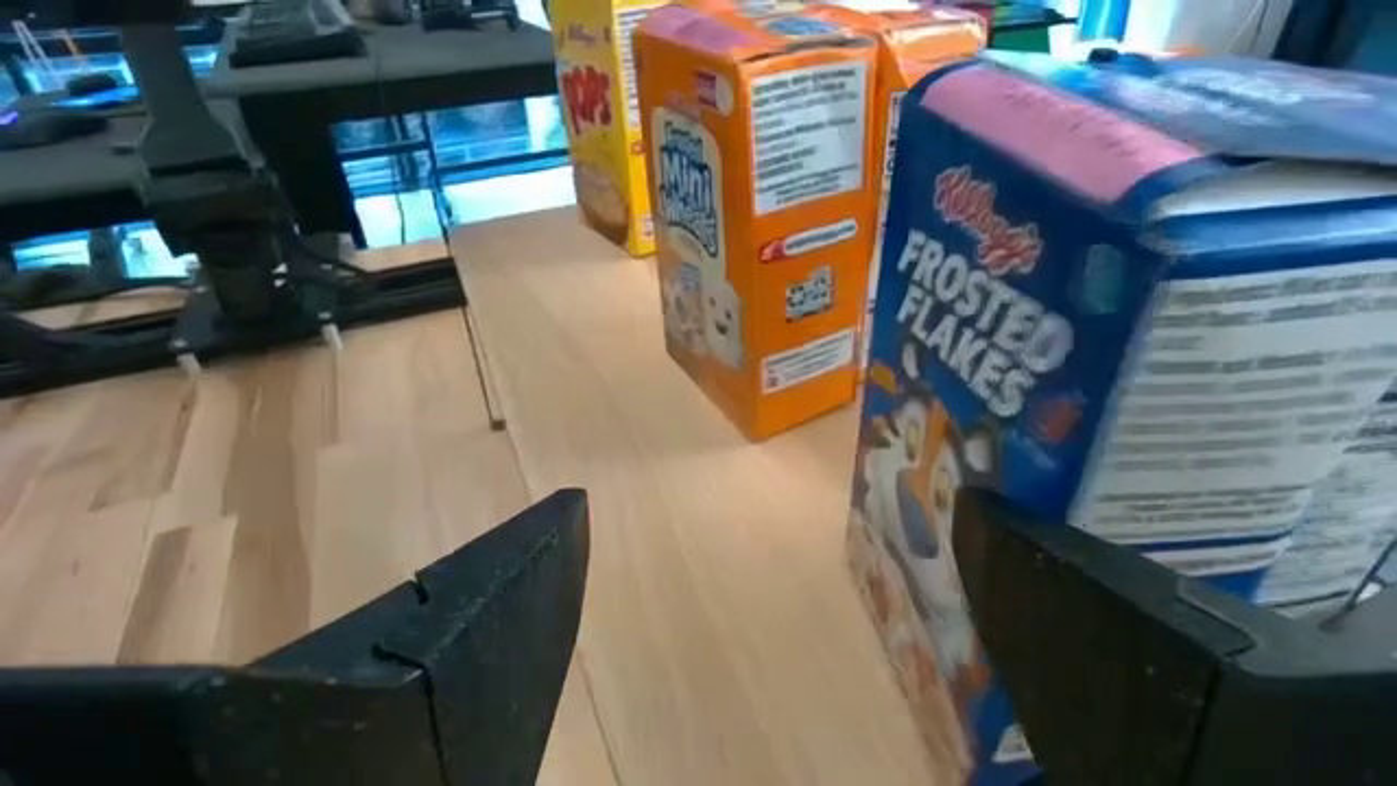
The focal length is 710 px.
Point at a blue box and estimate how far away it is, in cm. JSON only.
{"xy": [1131, 352], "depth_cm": 7.7}
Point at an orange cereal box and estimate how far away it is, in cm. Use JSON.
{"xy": [754, 79], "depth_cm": 17.6}
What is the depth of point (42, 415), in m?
0.525
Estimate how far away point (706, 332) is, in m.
0.243
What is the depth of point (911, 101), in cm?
11.7
